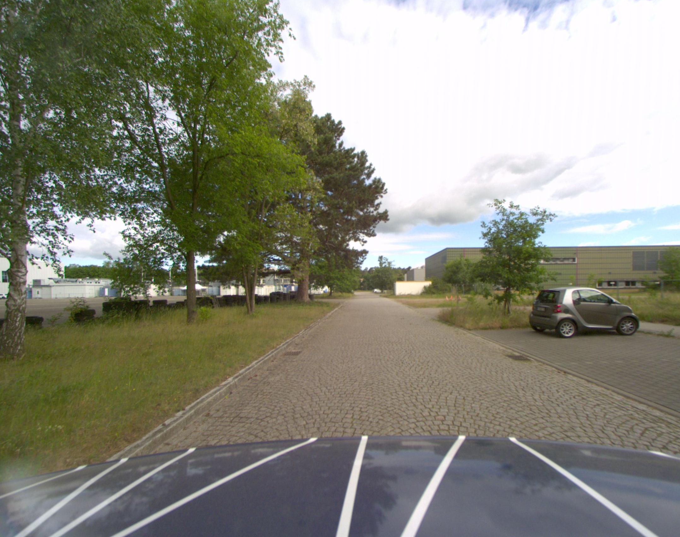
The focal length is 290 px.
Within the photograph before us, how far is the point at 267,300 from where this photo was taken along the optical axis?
29.9 meters

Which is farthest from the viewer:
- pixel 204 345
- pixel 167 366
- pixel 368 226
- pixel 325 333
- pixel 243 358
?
pixel 368 226

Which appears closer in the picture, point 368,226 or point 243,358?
point 243,358

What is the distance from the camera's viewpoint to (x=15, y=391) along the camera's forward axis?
3885mm

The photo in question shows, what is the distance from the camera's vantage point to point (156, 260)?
38.5 feet

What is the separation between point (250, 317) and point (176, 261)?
148 inches

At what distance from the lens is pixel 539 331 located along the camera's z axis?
350 inches

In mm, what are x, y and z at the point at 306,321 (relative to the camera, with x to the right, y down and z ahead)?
(-1459, 2509, 13506)

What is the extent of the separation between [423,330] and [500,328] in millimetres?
2912

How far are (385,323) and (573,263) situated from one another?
223ft

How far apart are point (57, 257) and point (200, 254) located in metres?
3.99

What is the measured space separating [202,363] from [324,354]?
3.01m

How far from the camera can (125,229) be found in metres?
11.2

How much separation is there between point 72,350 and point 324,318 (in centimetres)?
1040

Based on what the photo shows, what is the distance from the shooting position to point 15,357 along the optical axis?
594 centimetres

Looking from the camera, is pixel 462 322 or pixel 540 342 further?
pixel 462 322

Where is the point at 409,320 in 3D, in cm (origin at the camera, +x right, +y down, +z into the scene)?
(381, 279, 1496)

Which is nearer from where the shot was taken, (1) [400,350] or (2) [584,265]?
(1) [400,350]

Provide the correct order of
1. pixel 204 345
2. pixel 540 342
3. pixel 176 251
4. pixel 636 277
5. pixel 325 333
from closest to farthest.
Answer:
pixel 204 345 < pixel 540 342 < pixel 176 251 < pixel 325 333 < pixel 636 277

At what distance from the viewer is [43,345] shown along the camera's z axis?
6715 millimetres

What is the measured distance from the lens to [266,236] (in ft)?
51.2

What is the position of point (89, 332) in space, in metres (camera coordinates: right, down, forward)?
(-8.15, 2.15, 10.12)

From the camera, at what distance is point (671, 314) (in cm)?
1063
